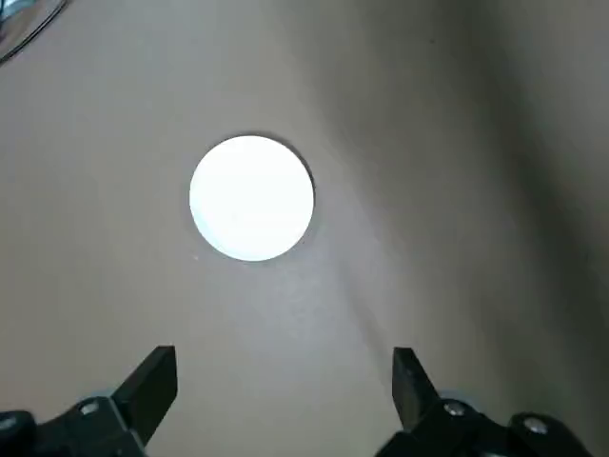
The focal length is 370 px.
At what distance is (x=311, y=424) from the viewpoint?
0.626 m

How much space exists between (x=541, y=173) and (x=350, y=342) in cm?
38.7

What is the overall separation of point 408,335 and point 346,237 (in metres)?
0.189

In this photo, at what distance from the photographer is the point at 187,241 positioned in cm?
58.1

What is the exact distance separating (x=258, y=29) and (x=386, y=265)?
39.5cm

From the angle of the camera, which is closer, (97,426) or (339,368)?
(97,426)

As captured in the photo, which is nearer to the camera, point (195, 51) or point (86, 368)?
point (195, 51)

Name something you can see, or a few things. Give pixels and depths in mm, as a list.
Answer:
- white disc (251, 197): 560 mm

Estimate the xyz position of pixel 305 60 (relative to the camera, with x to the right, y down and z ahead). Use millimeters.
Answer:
(0, -248, 527)

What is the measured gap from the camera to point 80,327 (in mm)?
613

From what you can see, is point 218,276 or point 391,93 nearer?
point 391,93

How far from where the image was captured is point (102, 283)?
1.964 feet

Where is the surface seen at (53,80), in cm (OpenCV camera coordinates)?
(-37.7, -22.9, 54.6)

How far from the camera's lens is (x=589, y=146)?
0.531 metres

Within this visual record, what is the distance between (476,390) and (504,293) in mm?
170

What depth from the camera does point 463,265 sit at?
569mm

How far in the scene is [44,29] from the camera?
535 mm

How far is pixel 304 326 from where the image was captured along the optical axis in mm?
597
